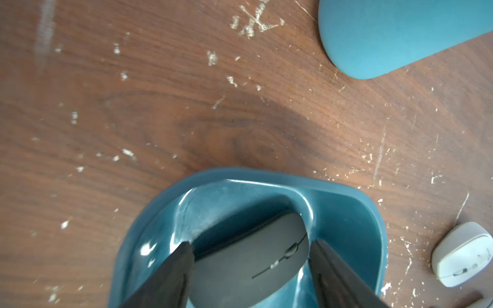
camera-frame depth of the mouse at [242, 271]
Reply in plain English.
About 129 millimetres.
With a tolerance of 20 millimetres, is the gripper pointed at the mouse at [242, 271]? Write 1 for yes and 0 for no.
0
